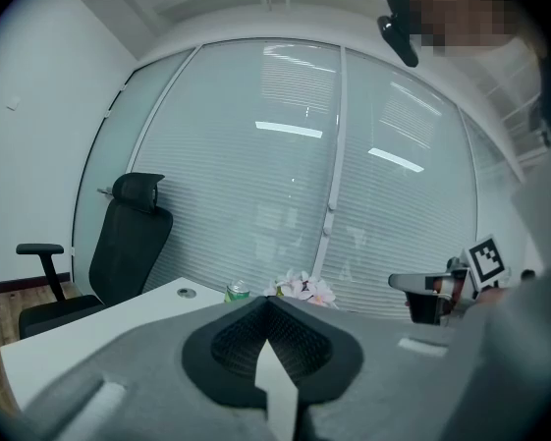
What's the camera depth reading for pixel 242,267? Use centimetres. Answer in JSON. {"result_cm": 58.5}
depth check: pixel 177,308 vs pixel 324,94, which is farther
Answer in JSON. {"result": "pixel 324,94"}
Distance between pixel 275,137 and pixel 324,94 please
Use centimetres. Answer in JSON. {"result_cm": 38.3}
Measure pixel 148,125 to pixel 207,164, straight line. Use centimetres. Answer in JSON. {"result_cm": 58.2}
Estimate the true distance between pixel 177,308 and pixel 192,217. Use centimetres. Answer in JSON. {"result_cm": 39.7}
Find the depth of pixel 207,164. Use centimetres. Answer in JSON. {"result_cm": 62.4}
